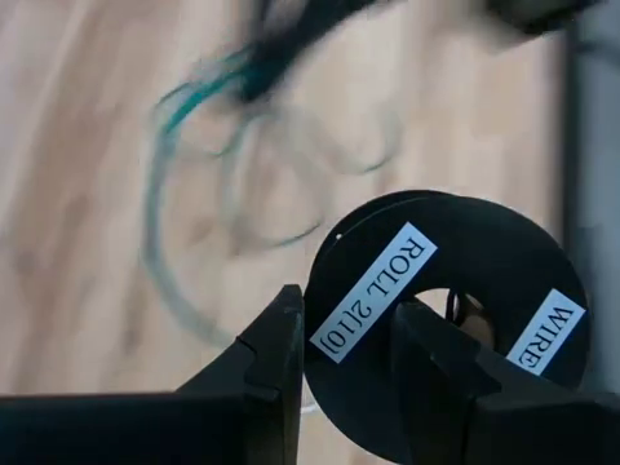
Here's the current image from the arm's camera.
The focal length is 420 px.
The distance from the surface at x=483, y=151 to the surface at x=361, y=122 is 6 inches.
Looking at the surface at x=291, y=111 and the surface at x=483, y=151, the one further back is the surface at x=483, y=151.
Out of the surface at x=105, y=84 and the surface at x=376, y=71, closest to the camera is the surface at x=105, y=84.
